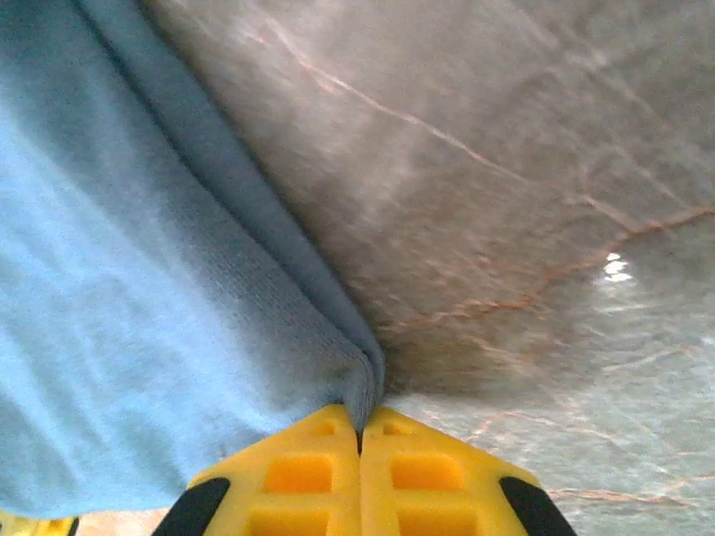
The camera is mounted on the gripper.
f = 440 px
In this picture, how far from the camera is the spot at (341, 153)?
=> I'd say 2.7 inches.
For this image, determine the depth of the spot at (256, 487).
=> Estimated at 2.4 inches.
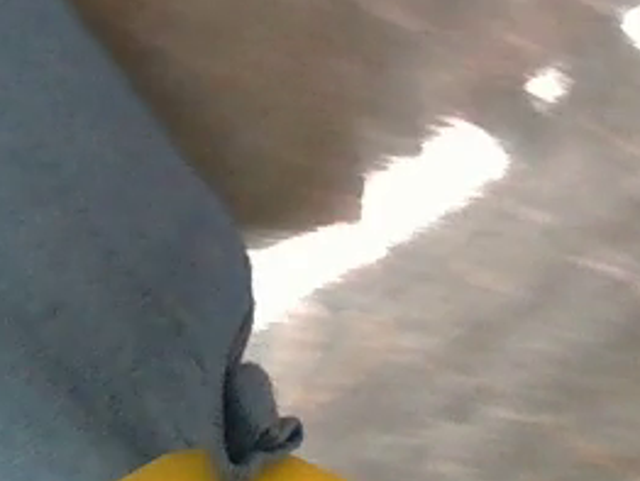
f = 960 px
In this picture, how far from the camera is the spot at (384, 262)?
=> I'd say 4.7 inches.
For this image, determine the depth of the spot at (203, 321).
=> Estimated at 4.6 inches.
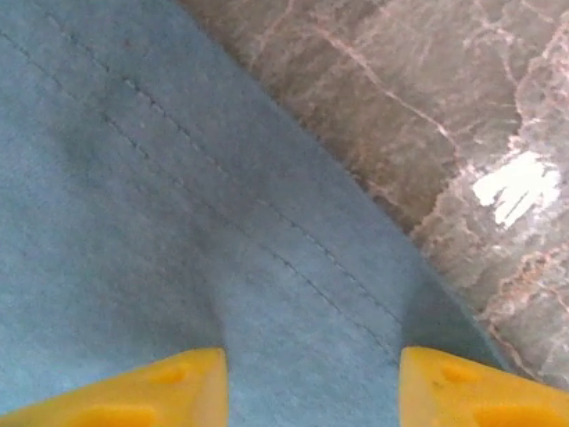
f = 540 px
In this picture, how far from the camera is the spot at (196, 72)?
=> I'd say 3.1 inches.
For this image, determine the depth of the spot at (20, 29).
=> Estimated at 3.0 inches.
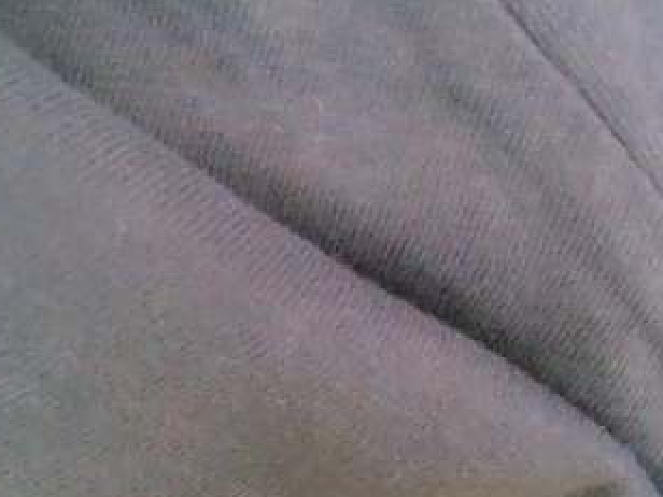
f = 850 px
In this picture, how far from the camera is the spot at (537, 487)?
=> I'd say 3.9 inches.
For this image, determine the depth of the spot at (229, 220).
=> Estimated at 3.4 inches.
